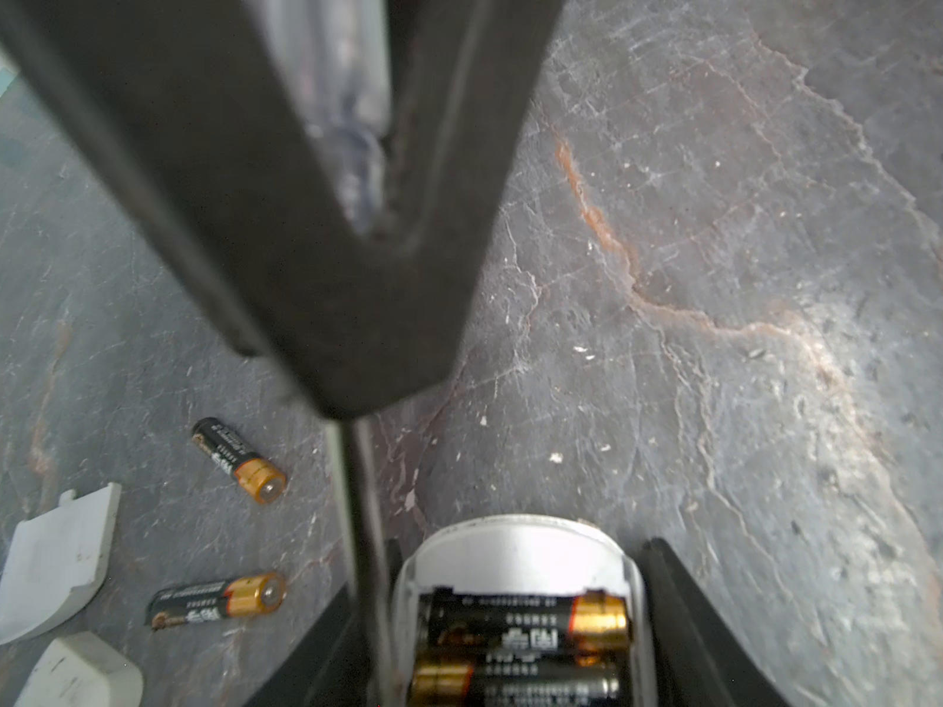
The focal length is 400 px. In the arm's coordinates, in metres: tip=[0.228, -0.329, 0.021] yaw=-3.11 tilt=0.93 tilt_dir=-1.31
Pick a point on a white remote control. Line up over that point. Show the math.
White remote control: at (517, 551)
Where the gripper would land: (516, 570)
Gap right in the picture ≈ 0.002 m
Gap up in the picture ≈ 0.004 m
Picture right, in the arm's axes = (cos(yaw), sin(yaw)) = (cos(-3.11), sin(-3.11)) = (-1.000, -0.032)
Picture up, in the arm's axes = (-sin(yaw), cos(yaw)) = (0.032, -1.000)
Move = gap right * picture right + gap up * picture up = 0.002 * (-1.000, -0.032) + 0.004 * (0.032, -1.000) = (-0.002, -0.004) m
New position = tip + move = (0.228, -0.329) + (-0.002, -0.004) = (0.226, -0.333) m
Length of the move = sqrt((-0.002)^2 + (-0.004)^2) = 0.004 m
Lined up before moving (within 0.02 m)? 0.004 < 0.02, so yes
